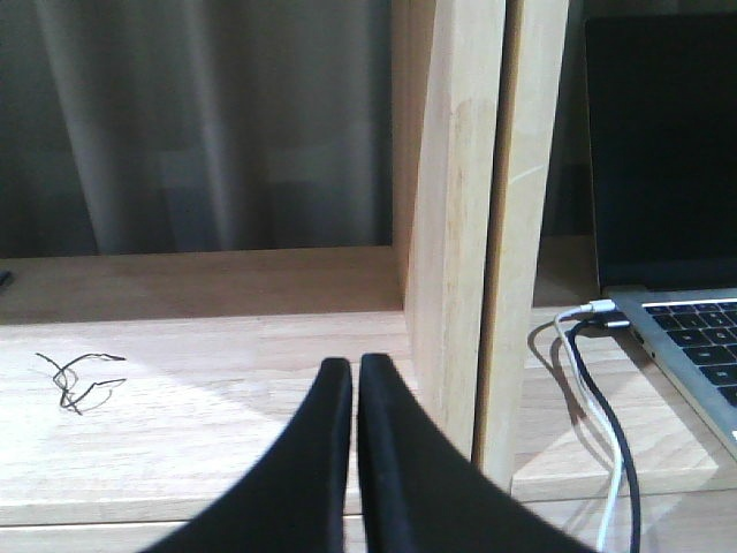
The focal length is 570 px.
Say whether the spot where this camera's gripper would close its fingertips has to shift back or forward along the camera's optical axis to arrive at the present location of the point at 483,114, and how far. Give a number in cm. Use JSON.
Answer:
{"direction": "forward", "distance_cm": 9.7}

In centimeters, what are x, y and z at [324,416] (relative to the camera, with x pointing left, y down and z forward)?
(0.5, 2.6, 8.9)

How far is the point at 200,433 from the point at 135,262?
26.7cm

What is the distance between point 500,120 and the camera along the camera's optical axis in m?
0.23

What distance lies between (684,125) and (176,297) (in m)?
0.44

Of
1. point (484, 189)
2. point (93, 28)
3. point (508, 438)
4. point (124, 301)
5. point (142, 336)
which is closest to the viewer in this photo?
point (484, 189)

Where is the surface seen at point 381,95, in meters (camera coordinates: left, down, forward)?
(-0.026, -0.160, 0.584)

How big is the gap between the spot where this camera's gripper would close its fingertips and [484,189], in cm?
13.5

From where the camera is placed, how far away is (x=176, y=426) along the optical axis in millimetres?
345

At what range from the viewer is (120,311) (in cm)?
46.8

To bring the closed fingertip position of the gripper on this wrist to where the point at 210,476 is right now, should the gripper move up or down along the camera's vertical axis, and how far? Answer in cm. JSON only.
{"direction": "down", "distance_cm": 9.3}

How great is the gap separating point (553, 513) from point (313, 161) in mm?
412

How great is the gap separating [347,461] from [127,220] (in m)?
0.60

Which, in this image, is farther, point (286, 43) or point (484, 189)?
point (286, 43)

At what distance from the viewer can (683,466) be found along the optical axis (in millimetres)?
311

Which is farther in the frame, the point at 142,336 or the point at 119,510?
the point at 142,336

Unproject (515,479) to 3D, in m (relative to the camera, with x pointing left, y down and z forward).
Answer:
(-0.086, 0.124, 0.309)

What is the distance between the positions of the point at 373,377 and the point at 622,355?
13.80 inches

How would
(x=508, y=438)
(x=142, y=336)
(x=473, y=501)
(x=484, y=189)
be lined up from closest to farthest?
(x=473, y=501)
(x=484, y=189)
(x=508, y=438)
(x=142, y=336)

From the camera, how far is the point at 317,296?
48.1 cm

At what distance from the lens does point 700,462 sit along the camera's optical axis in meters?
0.31

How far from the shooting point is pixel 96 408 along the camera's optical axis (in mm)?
362

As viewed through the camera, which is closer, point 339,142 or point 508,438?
point 508,438

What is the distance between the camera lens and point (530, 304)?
0.851ft

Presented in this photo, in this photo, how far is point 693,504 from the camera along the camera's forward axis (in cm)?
31.8

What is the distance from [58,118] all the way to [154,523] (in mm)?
440

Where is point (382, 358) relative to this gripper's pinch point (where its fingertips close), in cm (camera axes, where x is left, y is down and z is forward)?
(-0.5, -0.8, -0.6)
